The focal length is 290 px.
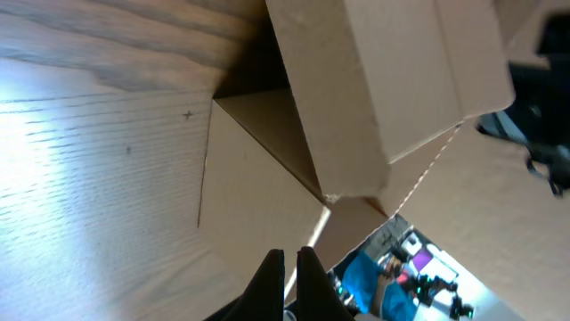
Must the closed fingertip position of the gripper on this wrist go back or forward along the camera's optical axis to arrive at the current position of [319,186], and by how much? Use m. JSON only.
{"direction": "forward", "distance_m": 0.042}

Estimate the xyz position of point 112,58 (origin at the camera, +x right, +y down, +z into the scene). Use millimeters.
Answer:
(-77, -45, 127)

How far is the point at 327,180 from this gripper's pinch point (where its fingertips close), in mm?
42

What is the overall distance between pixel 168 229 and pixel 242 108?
0.123 m

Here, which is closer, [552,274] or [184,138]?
[184,138]

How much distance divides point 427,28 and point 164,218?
246 millimetres

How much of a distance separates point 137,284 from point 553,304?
0.920 meters

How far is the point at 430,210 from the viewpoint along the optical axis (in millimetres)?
858

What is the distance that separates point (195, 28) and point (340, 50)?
3.19 inches

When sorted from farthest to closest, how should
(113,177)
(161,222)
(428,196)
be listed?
(428,196) > (161,222) > (113,177)

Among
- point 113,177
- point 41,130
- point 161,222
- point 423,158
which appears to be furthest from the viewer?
point 423,158

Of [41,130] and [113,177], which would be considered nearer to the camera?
[41,130]

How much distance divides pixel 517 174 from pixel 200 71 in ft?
2.690

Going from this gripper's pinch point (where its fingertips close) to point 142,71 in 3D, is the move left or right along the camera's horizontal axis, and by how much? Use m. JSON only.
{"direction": "left", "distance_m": 0.069}

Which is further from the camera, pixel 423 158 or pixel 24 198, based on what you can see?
pixel 423 158

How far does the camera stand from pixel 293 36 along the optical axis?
0.114 meters

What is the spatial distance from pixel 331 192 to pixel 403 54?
0.388 feet

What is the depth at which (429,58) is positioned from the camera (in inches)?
8.41

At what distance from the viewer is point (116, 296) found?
238 millimetres

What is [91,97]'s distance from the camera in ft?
0.430

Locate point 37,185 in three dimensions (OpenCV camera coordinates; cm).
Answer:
(-12.1, 1.2, 13.9)

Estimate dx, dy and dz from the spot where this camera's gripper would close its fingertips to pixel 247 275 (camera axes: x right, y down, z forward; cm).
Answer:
(-2.9, 5.2, 12.0)

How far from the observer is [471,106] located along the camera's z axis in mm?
243

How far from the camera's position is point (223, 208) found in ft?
0.690

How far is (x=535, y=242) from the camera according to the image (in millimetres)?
695

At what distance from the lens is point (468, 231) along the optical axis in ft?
2.608

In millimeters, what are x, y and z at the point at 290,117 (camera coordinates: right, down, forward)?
(2, -28, 185)
